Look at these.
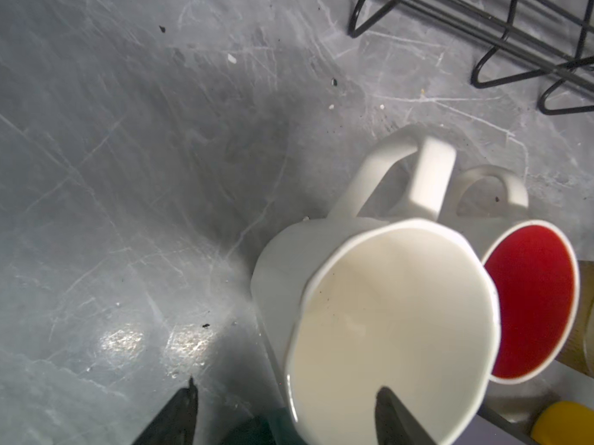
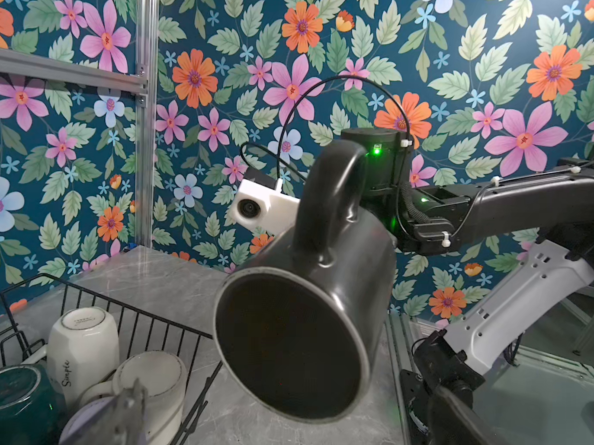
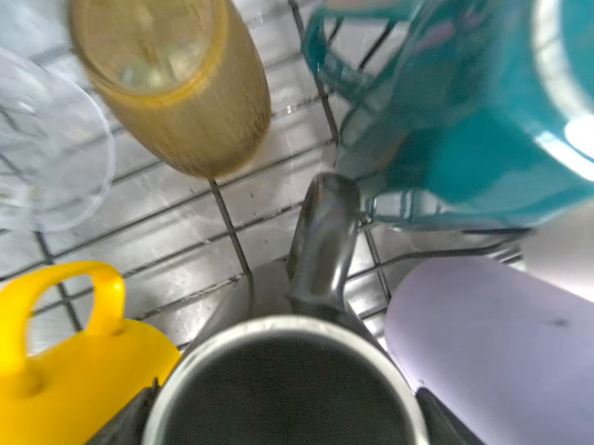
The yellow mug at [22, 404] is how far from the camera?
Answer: ~8.9 centimetres
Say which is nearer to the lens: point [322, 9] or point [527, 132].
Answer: point [527, 132]
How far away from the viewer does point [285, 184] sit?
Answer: ~19.8 centimetres
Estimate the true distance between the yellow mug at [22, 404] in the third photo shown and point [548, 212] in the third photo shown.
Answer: ~17.2 centimetres
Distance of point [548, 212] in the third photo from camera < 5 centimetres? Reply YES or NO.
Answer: NO
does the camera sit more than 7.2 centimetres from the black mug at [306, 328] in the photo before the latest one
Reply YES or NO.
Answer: YES
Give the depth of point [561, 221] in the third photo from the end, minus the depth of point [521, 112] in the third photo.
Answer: 22.0 centimetres
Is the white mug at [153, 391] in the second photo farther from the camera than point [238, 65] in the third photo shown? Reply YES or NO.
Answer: YES
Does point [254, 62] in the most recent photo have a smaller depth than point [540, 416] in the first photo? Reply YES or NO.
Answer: YES
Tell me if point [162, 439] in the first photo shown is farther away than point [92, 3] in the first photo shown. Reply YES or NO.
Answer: NO
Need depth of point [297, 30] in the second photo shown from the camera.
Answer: ~65.8 centimetres
